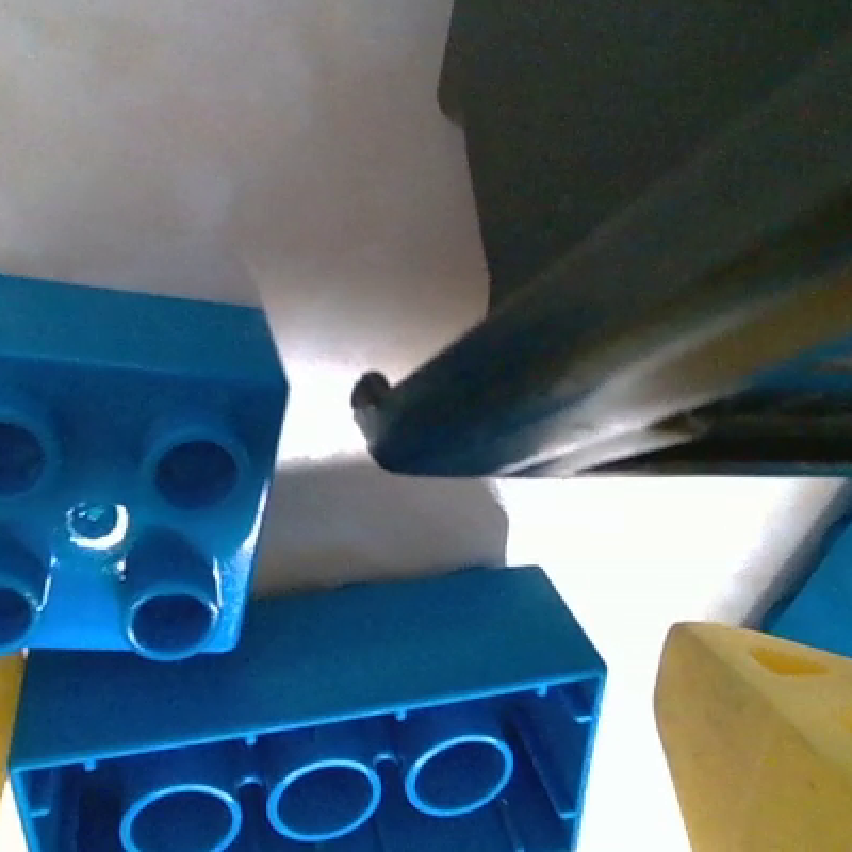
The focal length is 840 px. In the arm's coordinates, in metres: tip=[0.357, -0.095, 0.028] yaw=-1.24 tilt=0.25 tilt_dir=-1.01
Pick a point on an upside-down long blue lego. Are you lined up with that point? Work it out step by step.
Upside-down long blue lego: at (309, 714)
Going straight down, the gripper lands at: (344, 653)
Offset right in the picture ≈ -0.006 m
Offset up in the picture ≈ -0.001 m
Picture right, in the arm's axes = (cos(yaw), sin(yaw)) = (cos(-1.24), sin(-1.24)) = (0.325, -0.946)
Picture up, in the arm's axes = (-sin(yaw), cos(yaw)) = (0.946, 0.325)
Move = offset right × picture right + offset up × picture up = -0.006 × (0.325, -0.946) + (-0.001) × (0.946, 0.325) = (-0.003, 0.005) m
New position = tip + move = (0.357, -0.095) + (-0.003, 0.005) = (0.354, -0.090) m
Distance to move = √((-0.003)² + 0.005²) = 0.006 m
Lined up (within 0.02 m)? 0.006 < 0.02, so yes
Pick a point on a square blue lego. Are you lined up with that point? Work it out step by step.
Square blue lego: at (96, 469)
Going straight down, the gripper lands at: (344, 653)
Offset right in the picture ≈ -0.023 m
Offset up in the picture ≈ 0.030 m
Picture right, in the arm's axes = (cos(yaw), sin(yaw)) = (cos(-1.24), sin(-1.24)) = (0.325, -0.946)
Picture up, in the arm's axes = (-sin(yaw), cos(yaw)) = (0.946, 0.325)
Move = offset right × picture right + offset up × picture up = -0.023 × (0.325, -0.946) + 0.030 × (0.946, 0.325) = (0.021, 0.032) m
New position = tip + move = (0.357, -0.095) + (0.021, 0.032) = (0.378, -0.063) m
Distance to move = √(0.021² + 0.032²) = 0.038 m
Lined up (within 0.02 m)? 0.038 ≥ 0.02, so no
